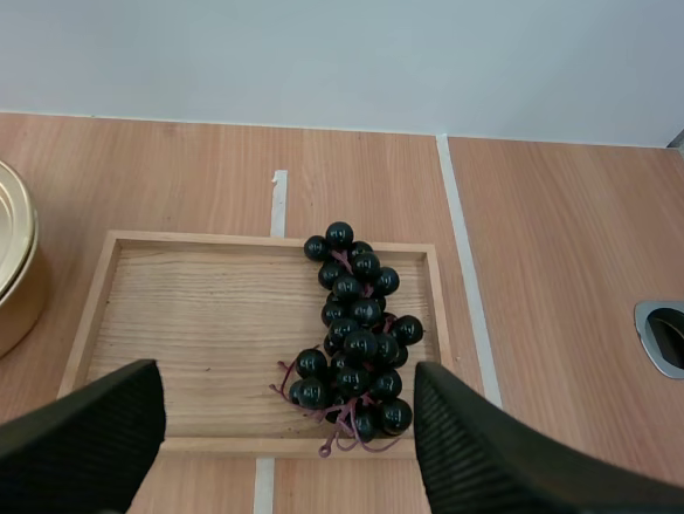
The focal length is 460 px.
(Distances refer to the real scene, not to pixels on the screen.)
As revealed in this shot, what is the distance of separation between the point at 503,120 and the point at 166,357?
38.4 centimetres

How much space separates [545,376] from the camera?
348 millimetres

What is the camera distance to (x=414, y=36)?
1.256 ft

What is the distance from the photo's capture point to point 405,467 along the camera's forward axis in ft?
1.000

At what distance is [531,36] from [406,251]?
0.703 feet

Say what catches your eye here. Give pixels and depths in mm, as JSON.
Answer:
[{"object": "grapes", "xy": [353, 335], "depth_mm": 281}]

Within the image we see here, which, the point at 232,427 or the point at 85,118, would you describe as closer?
the point at 232,427

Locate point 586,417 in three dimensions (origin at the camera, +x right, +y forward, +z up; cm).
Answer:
(18.1, 33.5, -11.9)

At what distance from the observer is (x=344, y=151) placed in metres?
0.451

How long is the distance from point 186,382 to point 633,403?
0.331 metres

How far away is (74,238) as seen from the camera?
373 millimetres

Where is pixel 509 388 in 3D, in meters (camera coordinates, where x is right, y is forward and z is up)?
(0.126, 0.341, -0.098)

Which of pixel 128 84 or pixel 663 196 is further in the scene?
pixel 663 196

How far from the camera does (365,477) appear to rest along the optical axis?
0.300m

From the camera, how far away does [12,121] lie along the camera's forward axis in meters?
0.431

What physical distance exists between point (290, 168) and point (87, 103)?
0.671ft

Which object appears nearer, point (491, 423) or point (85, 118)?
point (491, 423)

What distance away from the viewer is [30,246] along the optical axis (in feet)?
0.934
